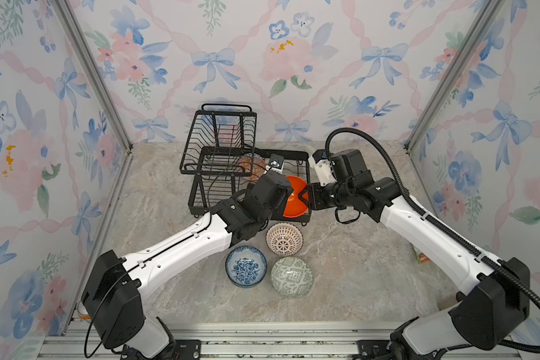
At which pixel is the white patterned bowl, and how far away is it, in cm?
(282, 239), 94.8 cm
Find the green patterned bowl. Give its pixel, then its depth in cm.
(292, 277), 87.3 cm
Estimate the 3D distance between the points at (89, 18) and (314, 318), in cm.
107.8
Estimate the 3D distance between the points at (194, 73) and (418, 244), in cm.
84.5
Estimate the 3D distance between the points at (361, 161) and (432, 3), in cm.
59.3
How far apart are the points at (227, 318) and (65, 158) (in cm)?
64.9
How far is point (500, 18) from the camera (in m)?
0.83
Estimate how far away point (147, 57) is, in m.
0.97
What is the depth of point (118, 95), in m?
1.08
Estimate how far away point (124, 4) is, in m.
0.85
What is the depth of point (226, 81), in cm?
104.5
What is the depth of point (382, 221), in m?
0.57
